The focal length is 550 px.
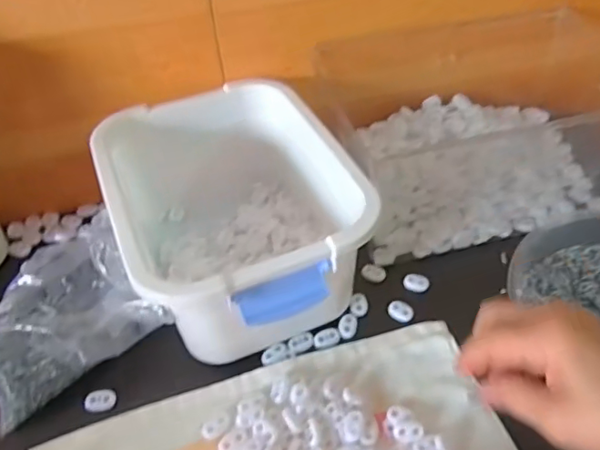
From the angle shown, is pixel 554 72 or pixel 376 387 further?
pixel 554 72

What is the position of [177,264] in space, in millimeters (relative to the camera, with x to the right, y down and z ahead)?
(-115, 37, 525)

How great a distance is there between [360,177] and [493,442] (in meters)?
0.22

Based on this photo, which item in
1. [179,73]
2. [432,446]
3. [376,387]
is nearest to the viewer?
[432,446]

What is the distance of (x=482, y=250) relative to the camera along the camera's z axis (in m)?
0.54

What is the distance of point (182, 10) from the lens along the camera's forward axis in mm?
508

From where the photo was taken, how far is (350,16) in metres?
0.55

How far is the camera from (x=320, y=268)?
411mm

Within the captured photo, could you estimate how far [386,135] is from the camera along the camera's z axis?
608 millimetres

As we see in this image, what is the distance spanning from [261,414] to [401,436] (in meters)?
0.11

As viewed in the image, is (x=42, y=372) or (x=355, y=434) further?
(x=42, y=372)

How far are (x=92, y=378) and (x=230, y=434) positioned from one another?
14.0cm

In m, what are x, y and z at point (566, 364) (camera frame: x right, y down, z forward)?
(0.138, 0.072, 0.277)

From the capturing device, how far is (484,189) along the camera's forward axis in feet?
1.83

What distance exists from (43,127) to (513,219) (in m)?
0.48

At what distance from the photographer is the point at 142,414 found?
431 mm

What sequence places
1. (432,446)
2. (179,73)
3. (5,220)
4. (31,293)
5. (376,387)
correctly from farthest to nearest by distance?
1. (5,220)
2. (179,73)
3. (31,293)
4. (376,387)
5. (432,446)

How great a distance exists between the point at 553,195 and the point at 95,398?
1.575ft

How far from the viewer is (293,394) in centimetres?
42.2

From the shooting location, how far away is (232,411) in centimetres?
42.3

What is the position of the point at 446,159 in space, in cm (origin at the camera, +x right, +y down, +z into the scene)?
(15.5, -6.9, 57.3)

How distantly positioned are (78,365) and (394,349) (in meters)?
0.25
